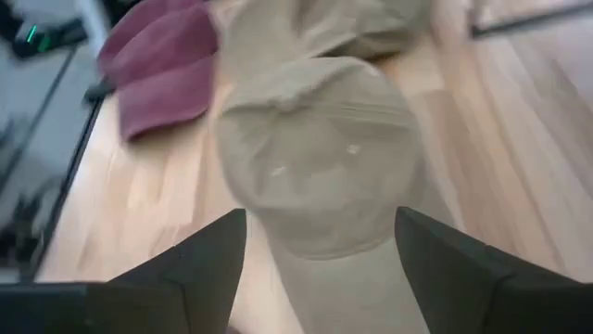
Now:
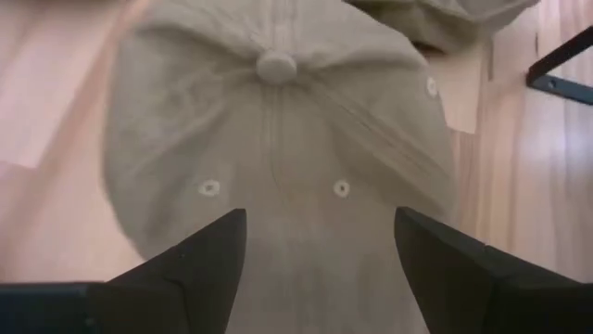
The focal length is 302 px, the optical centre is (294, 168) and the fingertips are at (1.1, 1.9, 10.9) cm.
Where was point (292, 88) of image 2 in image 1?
[302, 110]
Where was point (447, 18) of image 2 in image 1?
[382, 33]
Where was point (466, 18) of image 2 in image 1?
[391, 29]
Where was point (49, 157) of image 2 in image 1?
[196, 212]
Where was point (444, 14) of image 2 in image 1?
[377, 33]
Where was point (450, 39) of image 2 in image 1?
[397, 41]
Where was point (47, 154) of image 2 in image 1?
[195, 211]
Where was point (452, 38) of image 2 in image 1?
[398, 40]
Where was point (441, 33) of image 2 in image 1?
[387, 42]
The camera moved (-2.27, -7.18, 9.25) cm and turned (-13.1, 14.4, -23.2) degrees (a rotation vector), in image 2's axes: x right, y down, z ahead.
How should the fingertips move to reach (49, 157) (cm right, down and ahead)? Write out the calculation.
Match in image 1: (196, 212)
Lens distortion: small
Corrected for the turn = (196, 212) rotated by (13.1, -14.4, 23.2) degrees = (107, 80)
Shift in y = 80 − 157 = -77 px
Pixels from centre = 80 − 168 = -88 px
Depth = (focal length × move down − pixels from centre × move ahead) / shift = (302 × (-7.18) − (-88) × 9.25) / (-77) = (-2168.36 − (-814)) / (-77) = -1354.36 / (-77) = 17.6 cm
Right of the camera ≈ -14.5 cm
Down from the camera ≈ -0.7 cm
From the fingertips = (right, down, depth) − fingertips = (-14.5, -0.7, 17.6) − (1.1, 1.9, 10.9) = (-15.6, -2.6, 6.7) cm
Between the fingers? no
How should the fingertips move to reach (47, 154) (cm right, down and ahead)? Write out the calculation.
Match in image 1: (195, 211)
Lens distortion: small
Corrected for the turn = (195, 211) rotated by (13.1, -14.4, 23.2) degrees = (106, 79)
Shift in y = 79 − 154 = -75 px
Pixels from centre = 79 − 168 = -89 px
Depth = (focal length × move down − pixels from centre × move ahead) / shift = (302 × (-7.18) − (-89) × 9.25) / (-75) = (-2168.36 − (-823.25)) / (-75) = -1345.11 / (-75) = 17.9 cm
Right of the camera ≈ -14.9 cm
Down from the camera ≈ -0.9 cm
From the fingertips = (right, down, depth) − fingertips = (-14.9, -0.9, 17.9) − (1.1, 1.9, 10.9) = (-16.0, -2.8, 7.0) cm
Between the fingers? no
